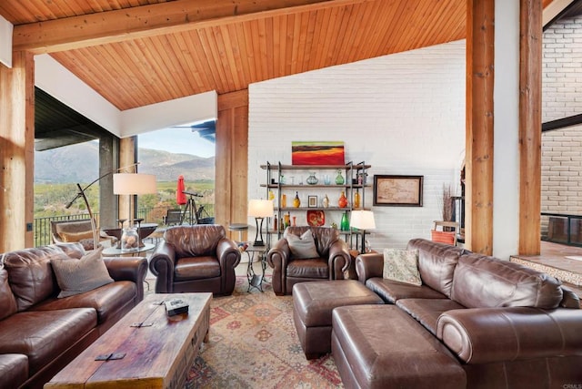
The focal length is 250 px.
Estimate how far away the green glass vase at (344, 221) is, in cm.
453.1
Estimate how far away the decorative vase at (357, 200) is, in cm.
451.6
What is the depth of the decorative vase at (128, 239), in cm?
310.5
